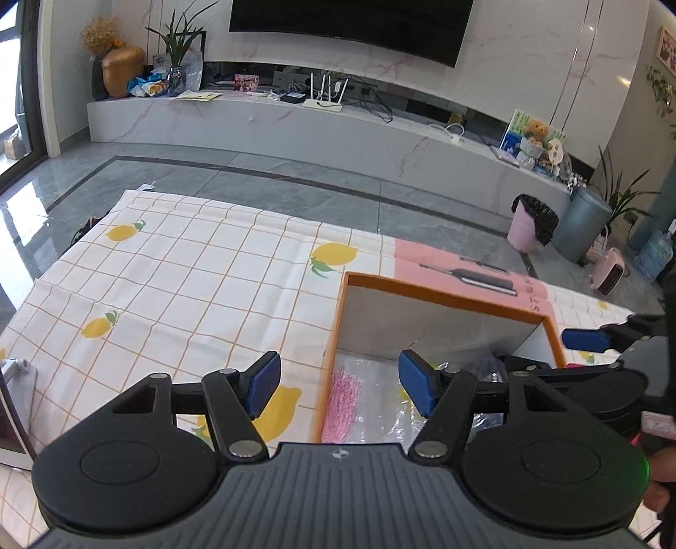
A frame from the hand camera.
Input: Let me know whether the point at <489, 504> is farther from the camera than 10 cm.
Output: No.
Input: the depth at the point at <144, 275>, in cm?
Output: About 35.4 cm.
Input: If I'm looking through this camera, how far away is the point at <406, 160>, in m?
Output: About 1.481 m.
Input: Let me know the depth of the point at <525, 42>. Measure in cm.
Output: About 108.3 cm.
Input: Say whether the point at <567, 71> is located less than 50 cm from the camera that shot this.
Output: No.
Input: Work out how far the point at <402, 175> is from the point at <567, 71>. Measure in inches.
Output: About 48.3 in.
